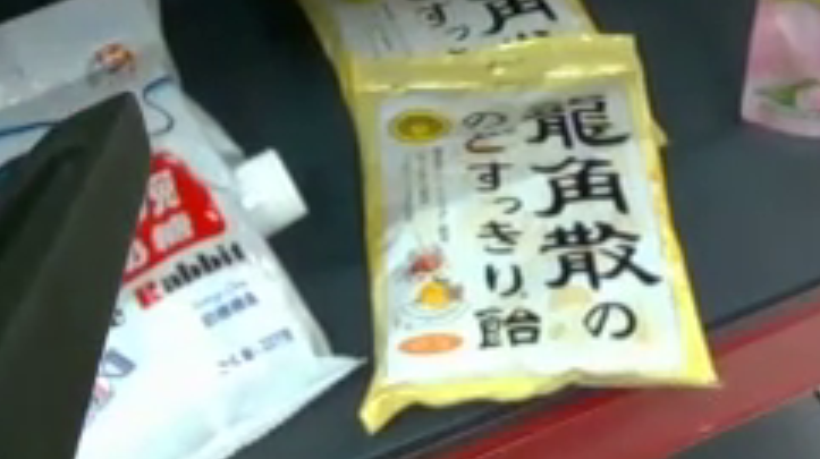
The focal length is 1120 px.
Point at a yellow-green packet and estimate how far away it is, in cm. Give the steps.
Pixel: (529, 287)
Endpoints: (370, 245), (663, 206)
Size in the image = √((663 − 370)² + (245 − 206)²) = 296 px
Physical size ≈ 12.0 cm
Distance = focal length × physical size ÷ size in the image = 1120 × 12.0 ÷ 296 = 45.4 cm
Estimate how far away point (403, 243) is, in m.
0.445
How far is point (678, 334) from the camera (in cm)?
42.2
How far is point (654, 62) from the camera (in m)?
0.554
